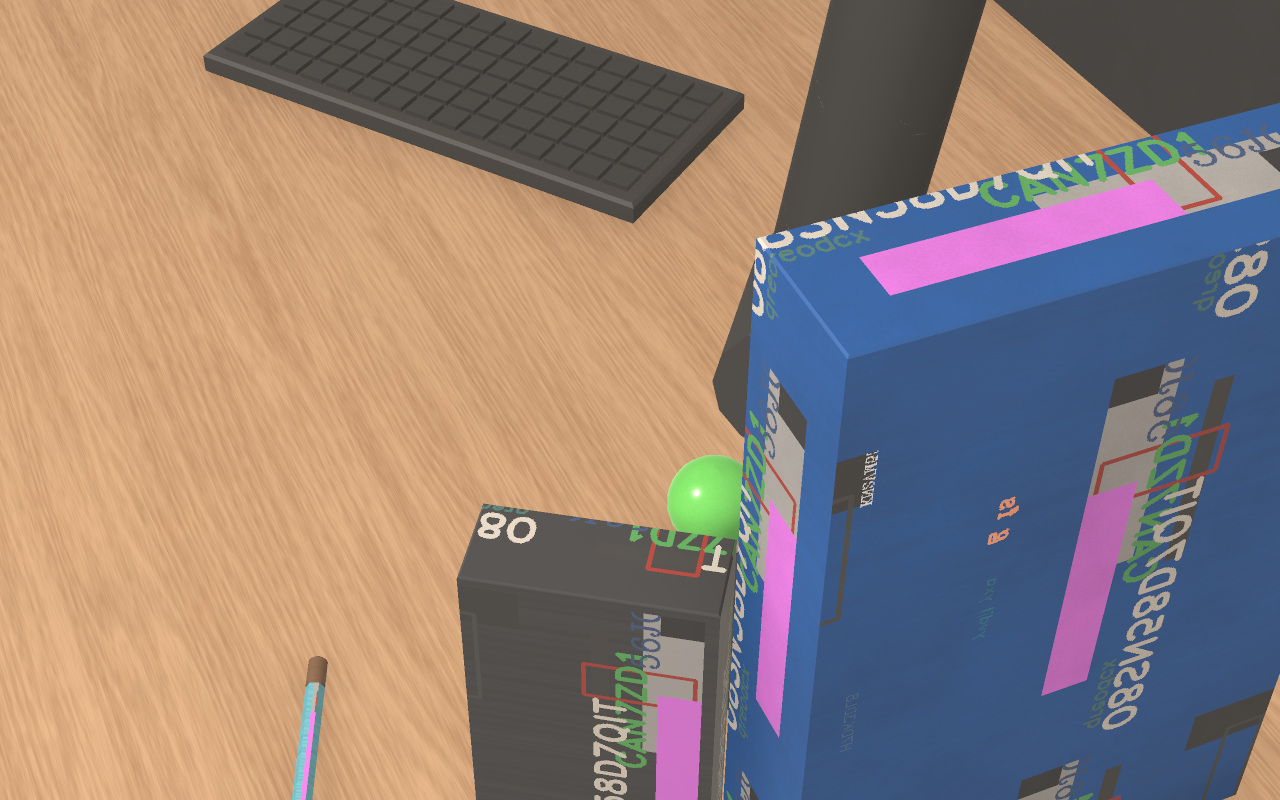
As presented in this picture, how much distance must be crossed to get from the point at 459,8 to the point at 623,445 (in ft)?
1.271

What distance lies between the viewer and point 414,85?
1.123 meters

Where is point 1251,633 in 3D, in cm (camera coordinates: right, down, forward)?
(22.2, 8.5, 69.4)

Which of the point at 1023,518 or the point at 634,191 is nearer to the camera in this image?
the point at 1023,518

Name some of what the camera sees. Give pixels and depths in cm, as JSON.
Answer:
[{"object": "keyboard", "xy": [487, 94], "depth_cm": 111.8}]

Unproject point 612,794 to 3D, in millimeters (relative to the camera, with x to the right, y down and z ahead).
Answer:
(-10, 141, 685)

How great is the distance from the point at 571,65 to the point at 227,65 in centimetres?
20.7

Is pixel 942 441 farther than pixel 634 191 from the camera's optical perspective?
No

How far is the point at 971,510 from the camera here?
1.892 ft

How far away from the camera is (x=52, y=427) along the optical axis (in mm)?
931

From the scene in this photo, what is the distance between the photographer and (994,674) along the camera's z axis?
64.2 centimetres

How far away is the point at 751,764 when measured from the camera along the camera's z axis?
0.686m

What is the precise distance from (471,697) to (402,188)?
47.6cm

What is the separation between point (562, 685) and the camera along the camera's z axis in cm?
64.8

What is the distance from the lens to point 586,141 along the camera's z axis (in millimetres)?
1082

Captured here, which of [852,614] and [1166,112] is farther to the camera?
[1166,112]

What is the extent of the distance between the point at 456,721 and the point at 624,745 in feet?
0.507

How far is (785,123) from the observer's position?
3.694ft
